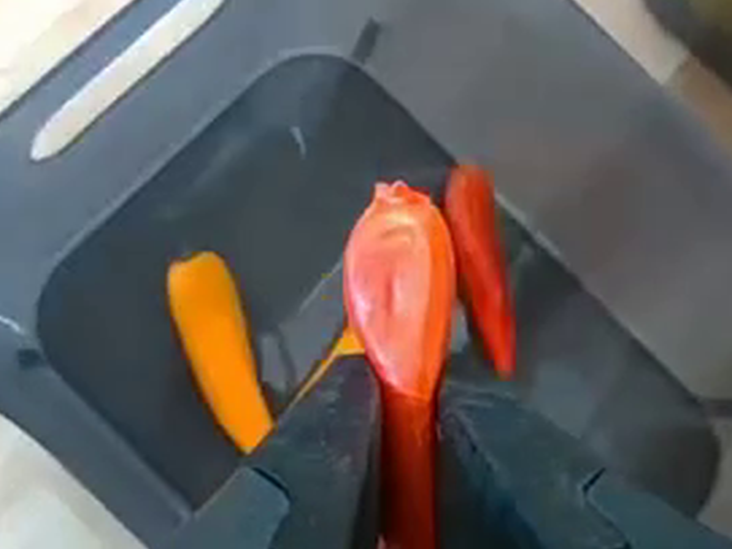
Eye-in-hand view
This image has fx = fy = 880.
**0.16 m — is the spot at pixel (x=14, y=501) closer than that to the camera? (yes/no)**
No.

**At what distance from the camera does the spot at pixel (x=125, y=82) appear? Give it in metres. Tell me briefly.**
Roughly 0.183 m.

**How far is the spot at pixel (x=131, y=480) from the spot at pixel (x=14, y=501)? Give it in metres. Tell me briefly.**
About 0.031 m.

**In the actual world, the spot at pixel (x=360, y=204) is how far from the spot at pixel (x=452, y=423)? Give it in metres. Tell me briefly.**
It's about 0.166 m.

